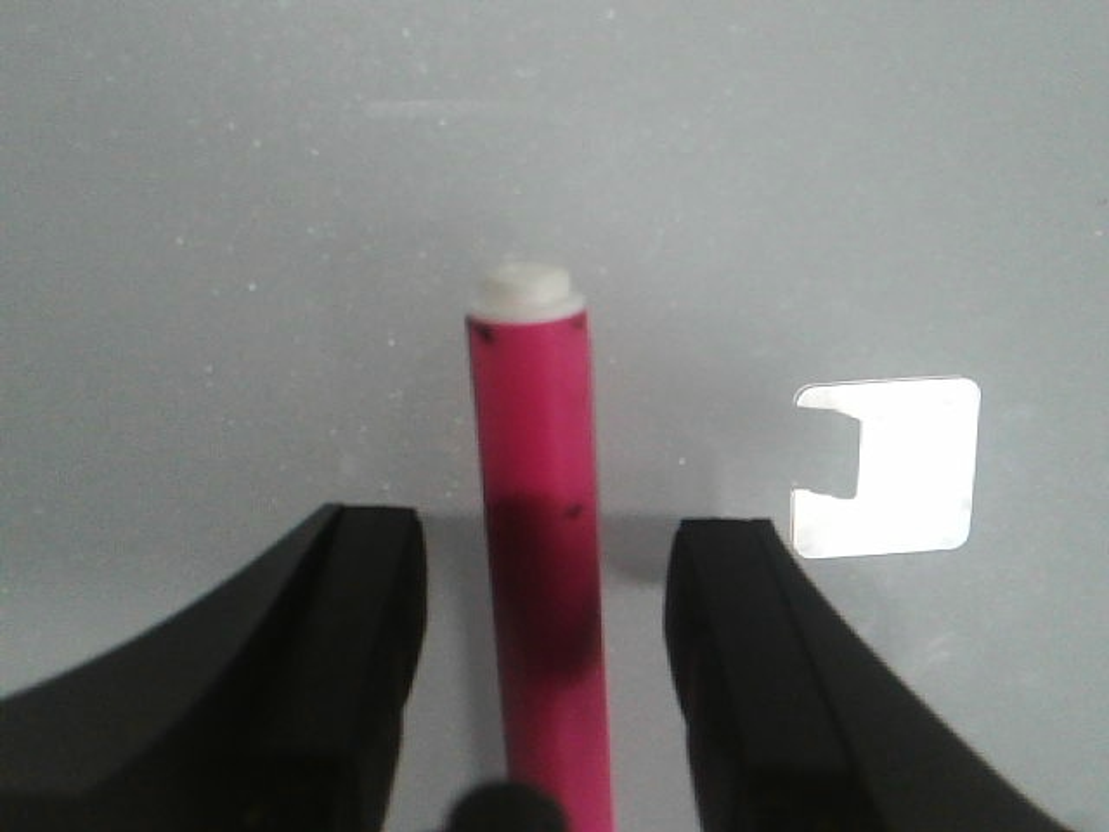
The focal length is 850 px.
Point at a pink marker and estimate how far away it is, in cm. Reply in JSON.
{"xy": [529, 330], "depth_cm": 10.1}
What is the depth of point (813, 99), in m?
0.112
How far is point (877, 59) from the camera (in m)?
0.111
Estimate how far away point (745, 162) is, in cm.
11.3
